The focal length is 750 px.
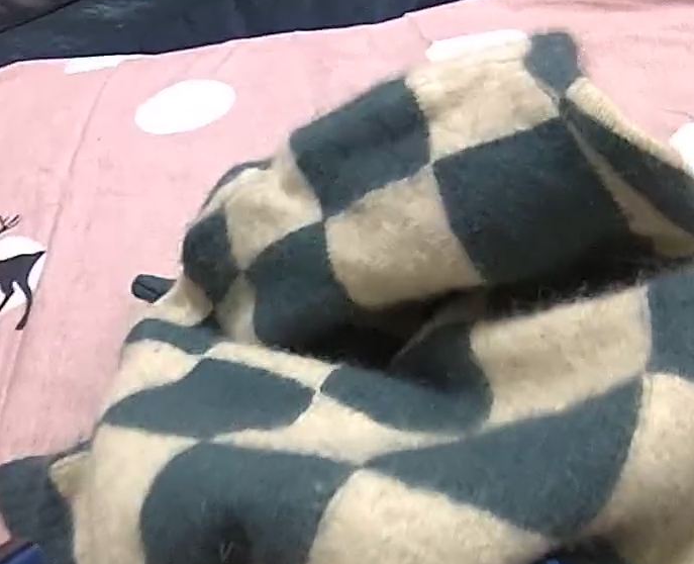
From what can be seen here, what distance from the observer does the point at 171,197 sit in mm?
415

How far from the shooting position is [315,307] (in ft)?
0.771

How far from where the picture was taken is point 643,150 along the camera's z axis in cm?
17.4

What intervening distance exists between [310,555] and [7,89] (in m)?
0.565

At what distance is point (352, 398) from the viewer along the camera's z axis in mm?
206

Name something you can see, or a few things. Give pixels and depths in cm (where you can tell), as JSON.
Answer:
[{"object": "rumpled teal-and-cream checked sweater", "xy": [527, 404]}, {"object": "pink spotted bedspread", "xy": [93, 142], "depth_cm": 47.9}]

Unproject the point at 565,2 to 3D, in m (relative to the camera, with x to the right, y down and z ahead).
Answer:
(0.170, -0.217, 0.532)

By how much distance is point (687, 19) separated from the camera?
48.5 centimetres

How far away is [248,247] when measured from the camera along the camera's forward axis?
255 millimetres

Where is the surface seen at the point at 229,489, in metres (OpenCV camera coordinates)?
(-0.025, 0.045, 0.156)

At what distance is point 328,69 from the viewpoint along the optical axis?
1.656ft

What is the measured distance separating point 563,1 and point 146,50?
67.6cm

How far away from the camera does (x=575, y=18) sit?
509mm

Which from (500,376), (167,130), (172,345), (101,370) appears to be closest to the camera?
(500,376)

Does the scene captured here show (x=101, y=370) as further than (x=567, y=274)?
Yes

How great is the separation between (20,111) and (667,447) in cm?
53.6

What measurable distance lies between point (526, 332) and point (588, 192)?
1.59 inches

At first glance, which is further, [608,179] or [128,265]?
[128,265]
